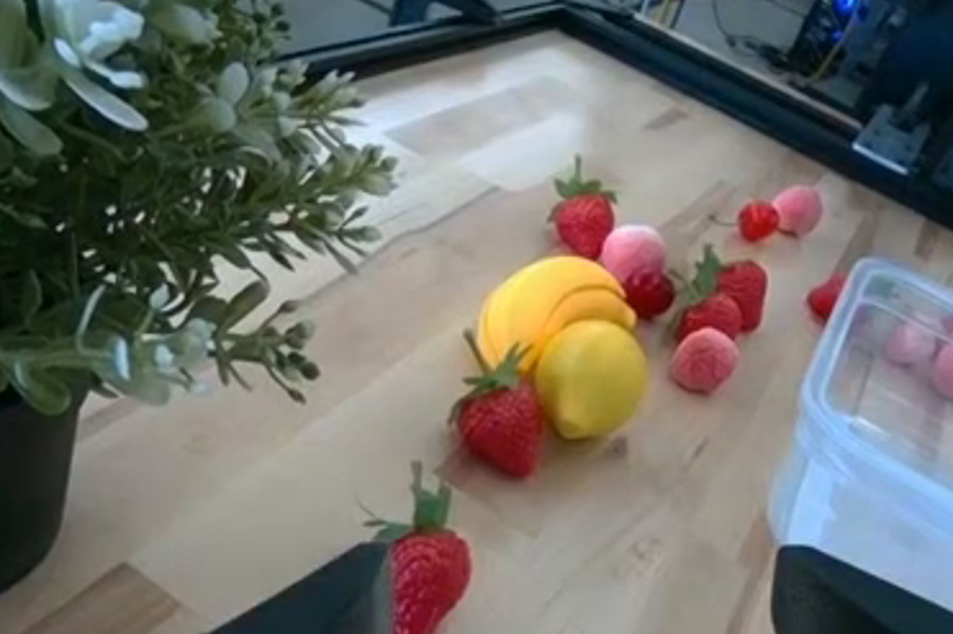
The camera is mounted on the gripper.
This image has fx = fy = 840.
The width of the yellow lemon seen at <592, 365> is 42mm.
The estimated depth of the red strawberry seen at <414, 591> from the camera is 228mm.
